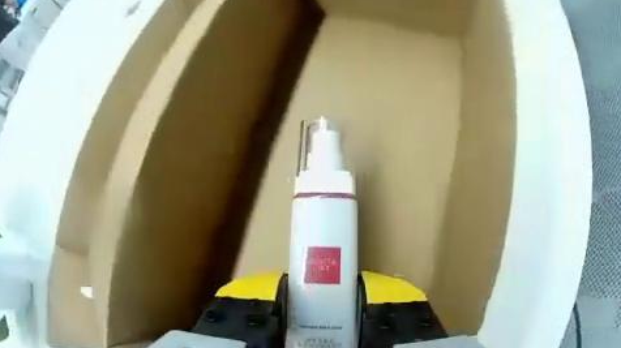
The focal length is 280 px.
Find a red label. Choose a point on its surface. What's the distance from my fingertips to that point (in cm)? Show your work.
Where the fingertips would meet: pixel (318, 252), depth ≈ 12.4 cm
Red label: pixel (322, 250), depth ≈ 10.0 cm
Forward = object depth - fingertip depth = 10.0 - 12.4 = -2.4 cm
Right of the fingertips ≈ 0.2 cm
Down from the fingertips ≈ -1.0 cm
Total distance = √(forward² + right² + down²) = √((-2.4)² + 0.2² + (-1.0)²) = 2.6 cm
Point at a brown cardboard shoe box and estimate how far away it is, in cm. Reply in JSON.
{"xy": [187, 114], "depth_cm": 13.4}
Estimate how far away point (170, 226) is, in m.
0.131
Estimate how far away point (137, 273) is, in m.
0.109
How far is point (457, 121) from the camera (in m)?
0.183
